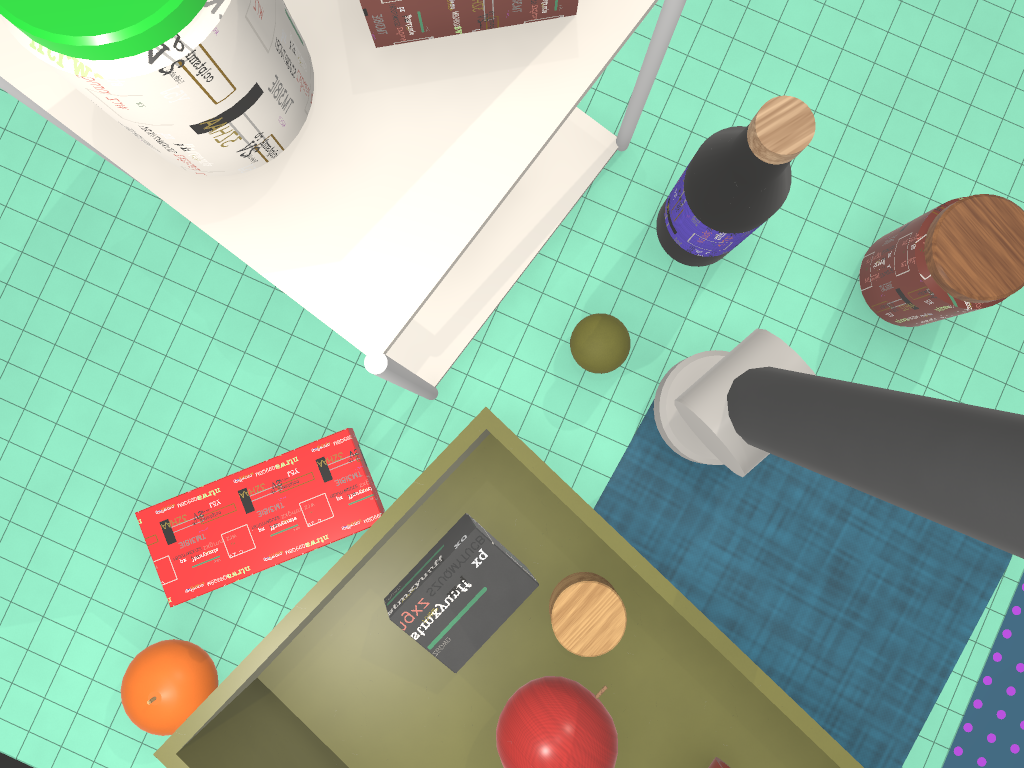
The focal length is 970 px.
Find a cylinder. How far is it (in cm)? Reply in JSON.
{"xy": [587, 614], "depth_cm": 64.6}
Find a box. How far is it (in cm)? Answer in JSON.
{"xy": [260, 516], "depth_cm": 67.8}
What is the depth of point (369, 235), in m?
0.421
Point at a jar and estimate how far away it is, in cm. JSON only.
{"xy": [946, 262], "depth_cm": 58.6}
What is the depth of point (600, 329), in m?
0.666
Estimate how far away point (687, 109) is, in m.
0.717
